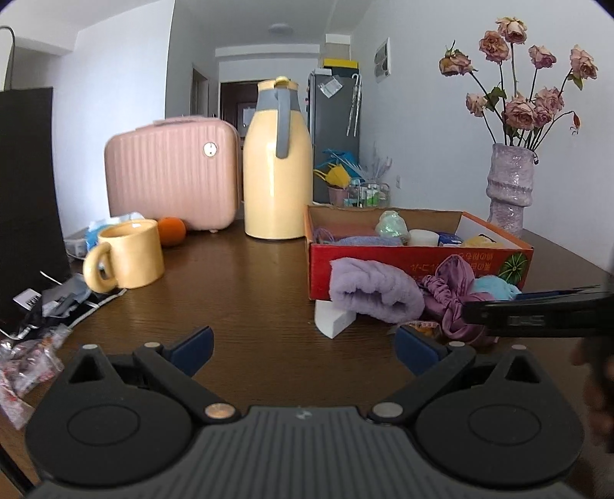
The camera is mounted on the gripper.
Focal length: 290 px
Operator: Which sits further from the lens, the purple satin scrunchie or the red cardboard box? Tell me briefly.
Robot: That would be the red cardboard box.
Operator: Am I right that the yellow jug is wider than 20 cm?
Robot: No
Operator: Which one's nearer, the yellow mug or the yellow jug? Tell me briefly.
Robot: It's the yellow mug.
Operator: I need to know which of the fluffy lilac cloth and the pink case is farther from the camera. Tell me briefly.
Robot: The pink case, I'd say.
